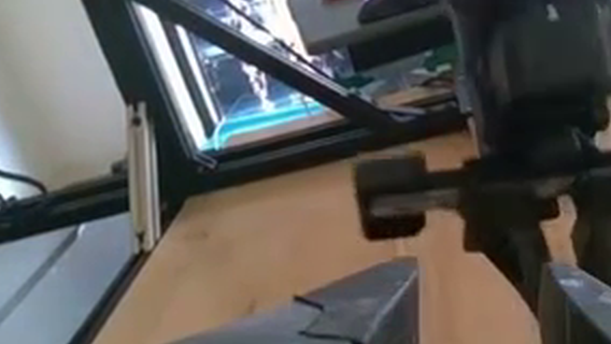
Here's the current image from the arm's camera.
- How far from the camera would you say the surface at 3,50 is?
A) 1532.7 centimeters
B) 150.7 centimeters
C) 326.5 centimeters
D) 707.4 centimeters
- C
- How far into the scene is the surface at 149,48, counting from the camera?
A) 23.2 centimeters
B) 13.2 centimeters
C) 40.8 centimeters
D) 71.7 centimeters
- D
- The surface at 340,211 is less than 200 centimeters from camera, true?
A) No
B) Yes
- B
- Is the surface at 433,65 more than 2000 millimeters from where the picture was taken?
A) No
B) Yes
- A
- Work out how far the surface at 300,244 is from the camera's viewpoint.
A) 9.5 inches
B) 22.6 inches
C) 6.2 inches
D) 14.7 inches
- B
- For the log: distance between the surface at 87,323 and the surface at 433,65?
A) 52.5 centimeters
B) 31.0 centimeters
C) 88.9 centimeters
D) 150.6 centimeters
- A
